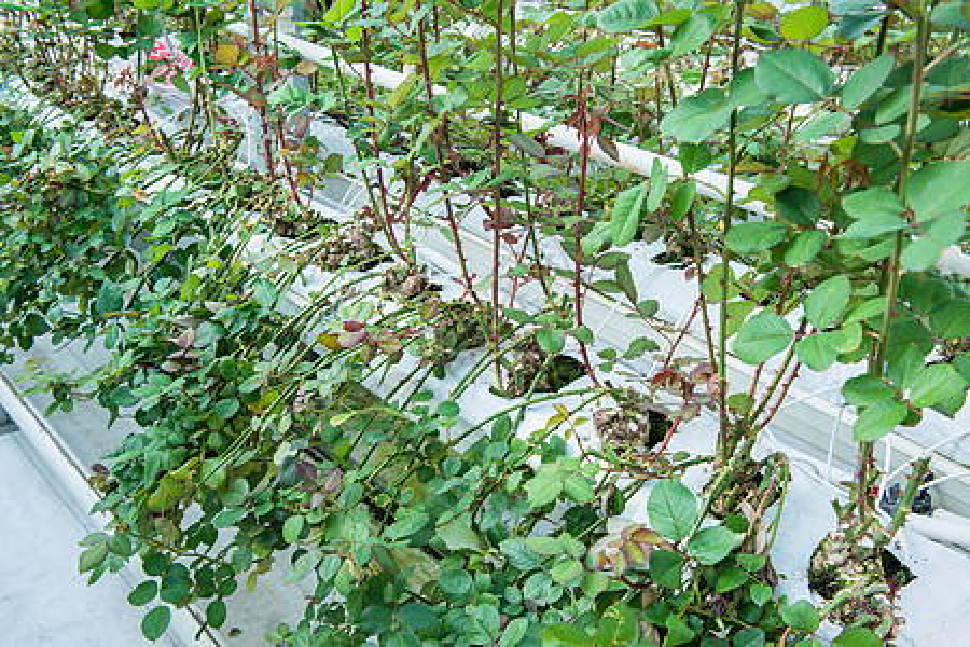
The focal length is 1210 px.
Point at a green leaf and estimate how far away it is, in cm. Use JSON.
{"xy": [794, 76], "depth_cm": 95.7}
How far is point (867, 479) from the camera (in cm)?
122.3
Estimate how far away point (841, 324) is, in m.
1.068
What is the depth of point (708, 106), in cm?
102.1
